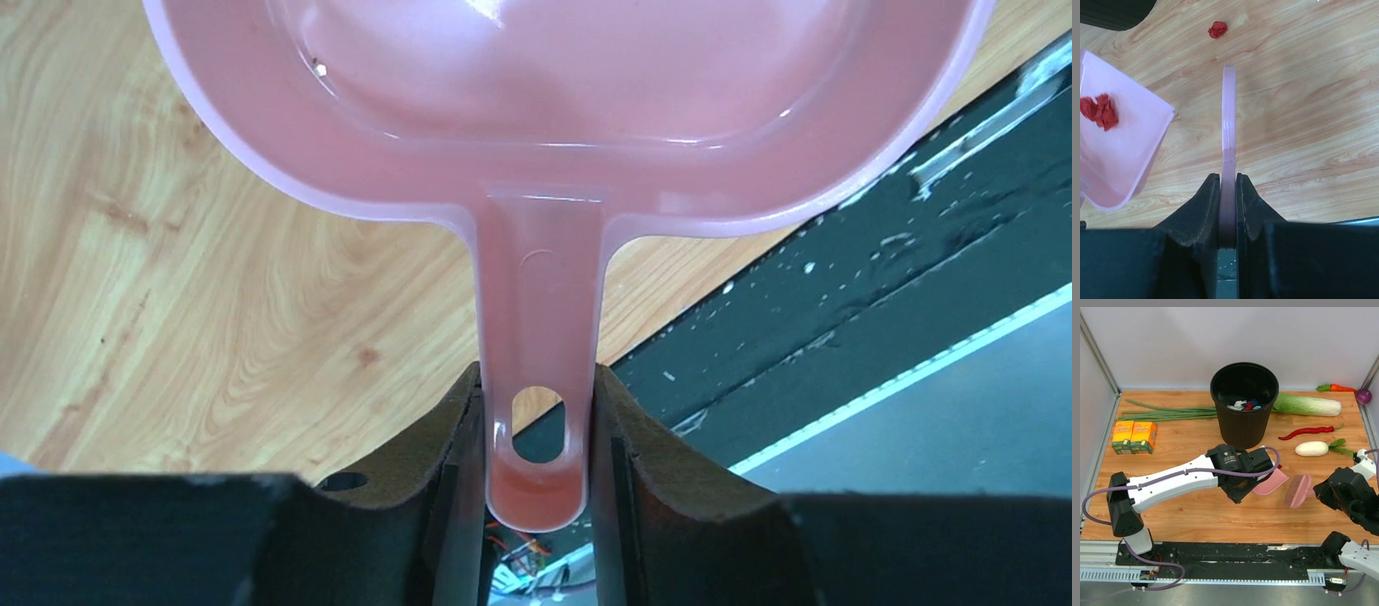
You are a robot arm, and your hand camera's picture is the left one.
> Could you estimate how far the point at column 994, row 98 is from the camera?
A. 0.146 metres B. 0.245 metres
B. 0.245 metres
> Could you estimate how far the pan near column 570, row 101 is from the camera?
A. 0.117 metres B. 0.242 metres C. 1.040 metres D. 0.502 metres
A. 0.117 metres
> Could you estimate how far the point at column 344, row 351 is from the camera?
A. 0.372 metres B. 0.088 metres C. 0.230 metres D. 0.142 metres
A. 0.372 metres
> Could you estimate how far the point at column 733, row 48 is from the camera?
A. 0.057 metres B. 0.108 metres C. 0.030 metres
B. 0.108 metres
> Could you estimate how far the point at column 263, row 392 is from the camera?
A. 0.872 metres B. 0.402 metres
B. 0.402 metres
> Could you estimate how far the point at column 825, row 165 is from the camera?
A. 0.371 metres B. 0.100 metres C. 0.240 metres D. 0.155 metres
B. 0.100 metres
